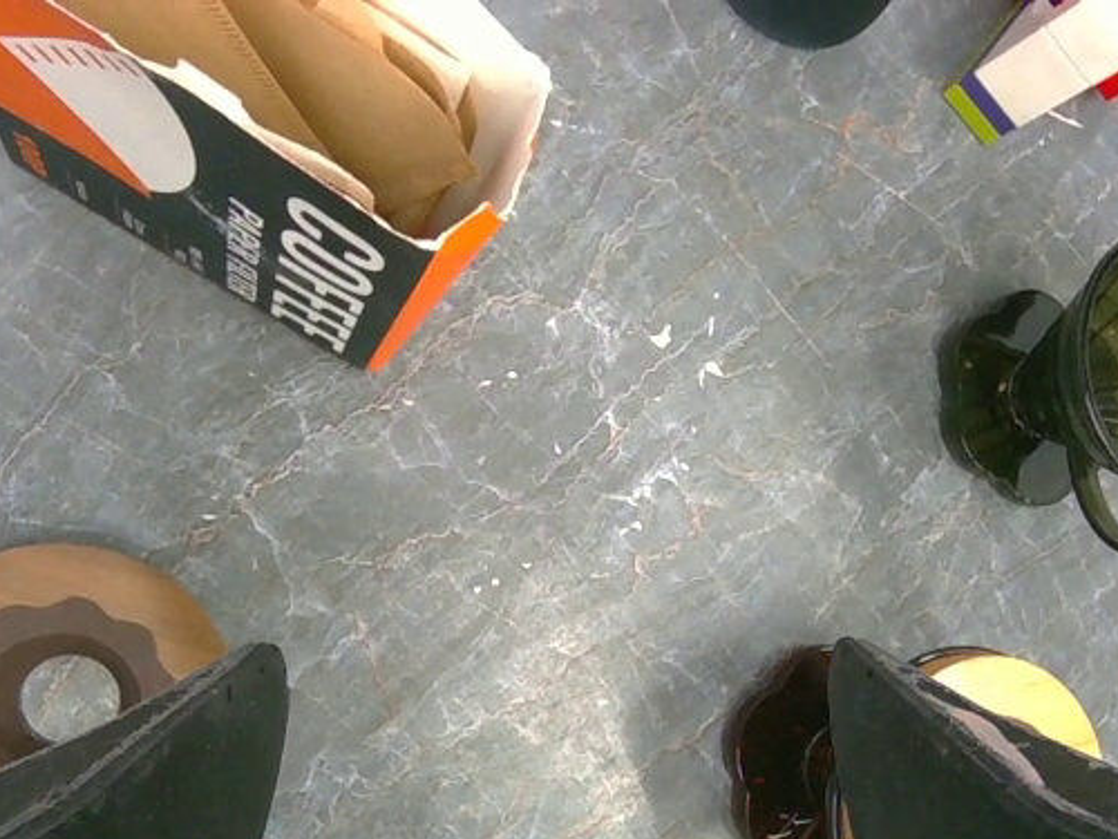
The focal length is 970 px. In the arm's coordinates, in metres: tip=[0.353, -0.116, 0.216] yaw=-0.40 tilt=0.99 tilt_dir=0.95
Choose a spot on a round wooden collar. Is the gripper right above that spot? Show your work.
Round wooden collar: pixel (45, 602)
Spot straight below the gripper: (379, 636)
Gap right in the picture ≈ -0.102 m
Gap up in the picture ≈ 0.012 m
Picture right, in the arm's axes = (cos(yaw), sin(yaw)) = (cos(-0.40), sin(-0.40)) = (0.921, -0.389)
Picture up, in the arm's axes = (-sin(yaw), cos(yaw)) = (0.389, 0.921)
Move = gap right × picture right + gap up × picture up = -0.102 × (0.921, -0.389) + 0.012 × (0.389, 0.921) = (-0.089, 0.051) m
Target = tip + move = (0.353, -0.116) + (-0.089, 0.051) = (0.264, -0.065) m
Length of the move = √((-0.089)² + 0.051²) = 0.103 m
Lined up (within 0.02 m)? 0.103 ≥ 0.02, so no
